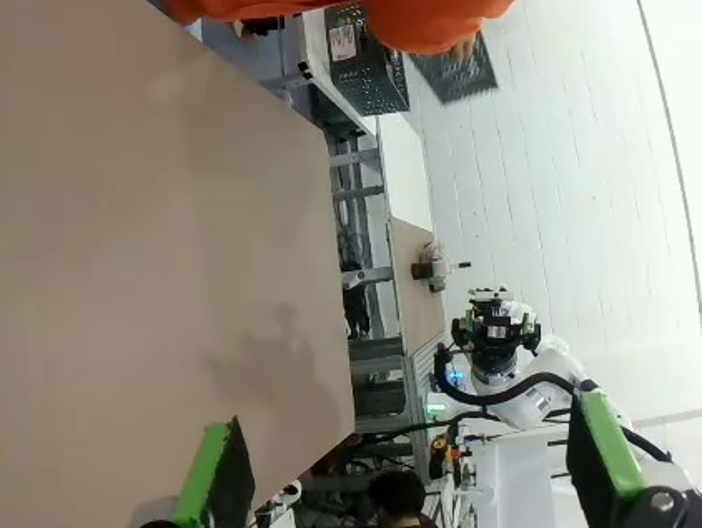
Prompt: Which is nearer to us in this shot, the spot at pixel x=679, y=145 or the spot at pixel x=55, y=403? Tell me briefly.
Response: Closer: the spot at pixel x=55, y=403

Prompt: From the spot at pixel x=679, y=145, how far is the spot at pixel x=657, y=337? Tell me briefly.
Response: Approximately 1.240 m.

Prompt: How far back from the lens is the spot at pixel x=657, y=337? Tell me briefly.
Response: The depth is 3.419 m.

Prompt: How much further from the lens than the spot at pixel x=245, y=343 is the spot at pixel x=692, y=7? Tell me briefly.
Response: Just about 2.614 m.

Prompt: What's the z-distance of the spot at pixel x=232, y=495 from the camera? Tell me briefly.
Response: Looks like 0.123 m.

Prompt: Let me check the distance from the spot at pixel x=55, y=403 to the spot at pixel x=102, y=57. Tell me briefly.
Response: It's about 0.318 m.

